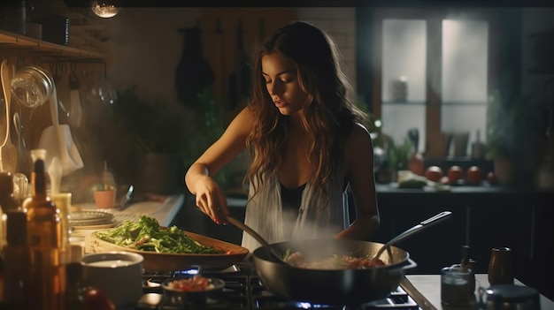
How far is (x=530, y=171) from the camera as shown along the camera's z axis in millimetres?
4457

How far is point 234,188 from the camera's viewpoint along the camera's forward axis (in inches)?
157

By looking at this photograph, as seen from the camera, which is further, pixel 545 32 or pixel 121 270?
pixel 545 32

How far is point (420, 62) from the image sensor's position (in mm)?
4527

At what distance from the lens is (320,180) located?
2113 millimetres

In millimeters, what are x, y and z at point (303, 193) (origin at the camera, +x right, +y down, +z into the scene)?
(85, 122, 2131)

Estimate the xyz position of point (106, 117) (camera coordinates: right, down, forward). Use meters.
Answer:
(-0.97, -0.21, 3.88)

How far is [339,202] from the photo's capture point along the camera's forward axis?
2188 millimetres

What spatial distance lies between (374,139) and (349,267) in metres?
2.87

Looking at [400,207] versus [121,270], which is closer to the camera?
[121,270]

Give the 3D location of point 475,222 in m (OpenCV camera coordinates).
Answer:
(1.16, 0.39, 3.96)

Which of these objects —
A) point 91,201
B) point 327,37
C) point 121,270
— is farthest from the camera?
point 91,201

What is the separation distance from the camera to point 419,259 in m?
3.89

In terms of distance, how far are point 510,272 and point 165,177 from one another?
2.50 meters

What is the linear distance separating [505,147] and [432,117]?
51 cm

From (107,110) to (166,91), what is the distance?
512 mm

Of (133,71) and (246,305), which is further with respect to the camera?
(133,71)

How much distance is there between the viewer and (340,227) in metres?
2.19

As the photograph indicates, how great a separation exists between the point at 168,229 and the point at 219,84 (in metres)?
2.42

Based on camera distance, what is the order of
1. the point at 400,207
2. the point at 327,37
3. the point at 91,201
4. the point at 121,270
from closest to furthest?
1. the point at 121,270
2. the point at 327,37
3. the point at 91,201
4. the point at 400,207

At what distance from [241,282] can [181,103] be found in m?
2.79

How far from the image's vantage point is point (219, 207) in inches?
65.5

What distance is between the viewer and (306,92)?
2.03 meters
